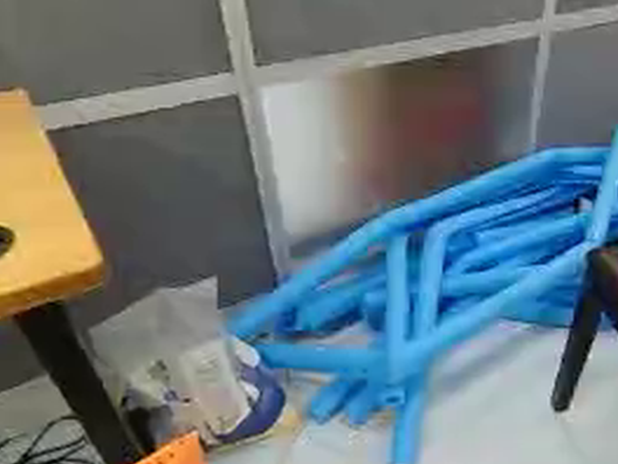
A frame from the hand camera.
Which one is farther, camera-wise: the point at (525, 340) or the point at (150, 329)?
It would be the point at (525, 340).
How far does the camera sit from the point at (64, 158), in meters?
Maybe 1.17 meters.
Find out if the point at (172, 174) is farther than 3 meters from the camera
No
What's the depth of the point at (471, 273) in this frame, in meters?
1.43 meters.
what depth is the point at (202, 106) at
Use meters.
It's roughly 1.26 meters from the lens.
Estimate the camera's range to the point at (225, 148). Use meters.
Maybe 1.32 meters.
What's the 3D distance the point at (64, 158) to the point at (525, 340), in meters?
About 1.12 meters, straight-line.
